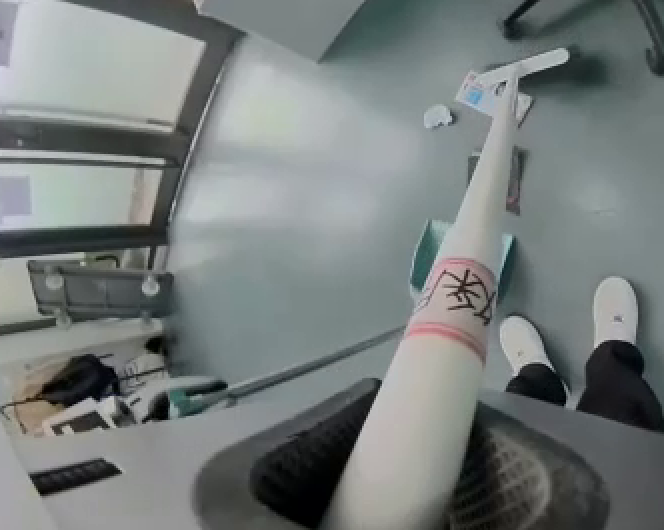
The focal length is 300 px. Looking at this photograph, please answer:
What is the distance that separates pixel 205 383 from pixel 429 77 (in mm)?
951

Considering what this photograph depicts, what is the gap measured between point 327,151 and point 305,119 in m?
0.210

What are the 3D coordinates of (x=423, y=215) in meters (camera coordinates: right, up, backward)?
(0.270, 0.148, -0.866)

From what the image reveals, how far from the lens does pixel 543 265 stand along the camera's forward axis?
0.641 m

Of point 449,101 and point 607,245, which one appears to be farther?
point 449,101

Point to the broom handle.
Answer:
[435, 359]

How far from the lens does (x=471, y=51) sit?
0.686 m

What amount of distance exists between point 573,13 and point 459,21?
1.130ft

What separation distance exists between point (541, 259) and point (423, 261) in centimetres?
33.5

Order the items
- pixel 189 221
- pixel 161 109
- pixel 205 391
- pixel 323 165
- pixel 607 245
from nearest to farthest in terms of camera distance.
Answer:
pixel 205 391 < pixel 607 245 < pixel 323 165 < pixel 161 109 < pixel 189 221

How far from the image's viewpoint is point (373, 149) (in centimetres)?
96.8

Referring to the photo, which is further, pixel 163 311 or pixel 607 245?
pixel 163 311

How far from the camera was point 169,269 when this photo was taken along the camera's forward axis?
249.5cm

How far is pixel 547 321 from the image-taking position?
648 millimetres

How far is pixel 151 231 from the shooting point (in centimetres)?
232.6

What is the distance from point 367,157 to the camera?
98.9 centimetres

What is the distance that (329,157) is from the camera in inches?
43.76

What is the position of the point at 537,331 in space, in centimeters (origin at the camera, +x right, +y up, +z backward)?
(52.2, -18.8, -67.2)
